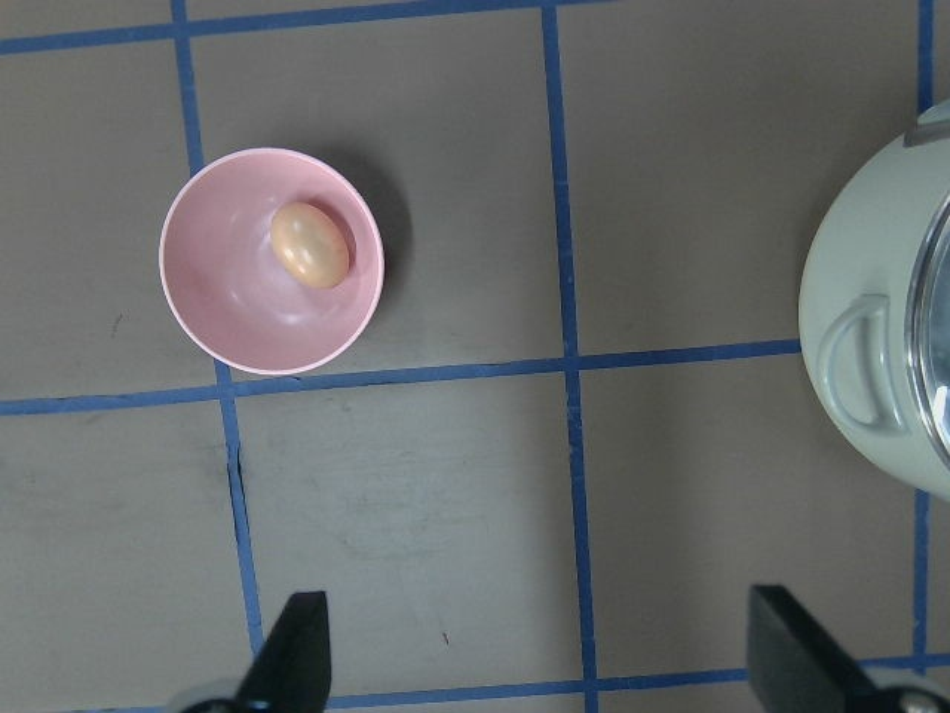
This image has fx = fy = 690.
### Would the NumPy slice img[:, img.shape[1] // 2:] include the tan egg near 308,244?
no

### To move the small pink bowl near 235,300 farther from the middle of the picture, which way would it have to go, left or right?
left

